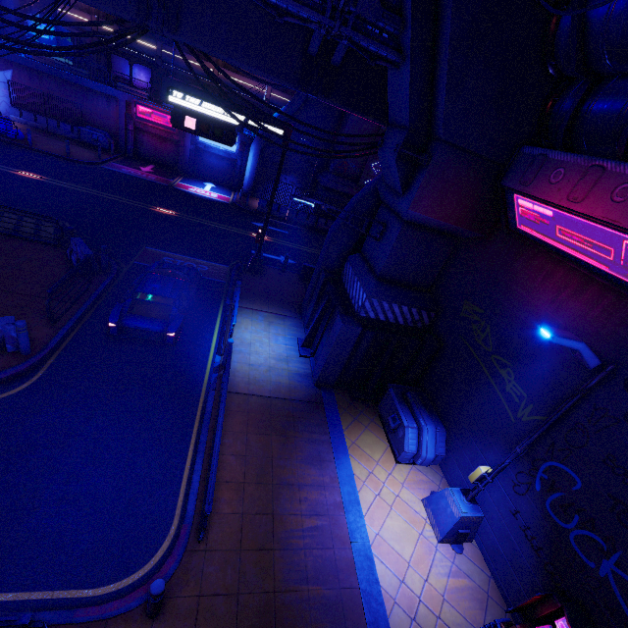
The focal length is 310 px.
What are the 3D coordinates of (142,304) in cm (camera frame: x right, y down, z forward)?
(-535, -29, 981)

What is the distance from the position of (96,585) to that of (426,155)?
11.5 metres

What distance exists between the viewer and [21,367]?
827 centimetres

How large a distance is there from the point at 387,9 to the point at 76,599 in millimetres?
13295

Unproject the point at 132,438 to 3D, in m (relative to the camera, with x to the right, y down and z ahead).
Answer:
(-4.54, 3.11, 7.88)

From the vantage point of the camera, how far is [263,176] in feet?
95.1

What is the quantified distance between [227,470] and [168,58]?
3623 centimetres

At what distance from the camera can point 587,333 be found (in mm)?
6781

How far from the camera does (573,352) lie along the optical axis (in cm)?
566

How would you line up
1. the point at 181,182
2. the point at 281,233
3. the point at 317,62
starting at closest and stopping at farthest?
the point at 317,62 < the point at 281,233 < the point at 181,182

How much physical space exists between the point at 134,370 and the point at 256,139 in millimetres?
24331

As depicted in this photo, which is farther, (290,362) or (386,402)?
(290,362)

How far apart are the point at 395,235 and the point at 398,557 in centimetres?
842

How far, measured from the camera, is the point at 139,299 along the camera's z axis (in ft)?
32.3

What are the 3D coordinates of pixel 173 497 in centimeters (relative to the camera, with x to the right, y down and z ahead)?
(-318, 413, 709)

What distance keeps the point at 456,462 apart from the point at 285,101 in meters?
34.9

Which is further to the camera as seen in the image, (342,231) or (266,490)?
(342,231)

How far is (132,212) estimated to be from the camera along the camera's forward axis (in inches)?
742

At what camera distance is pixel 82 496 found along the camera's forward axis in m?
6.57

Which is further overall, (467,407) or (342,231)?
(342,231)

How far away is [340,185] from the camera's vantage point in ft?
88.0

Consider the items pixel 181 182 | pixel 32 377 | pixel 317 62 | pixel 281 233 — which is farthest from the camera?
pixel 181 182

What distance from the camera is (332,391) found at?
11289 millimetres
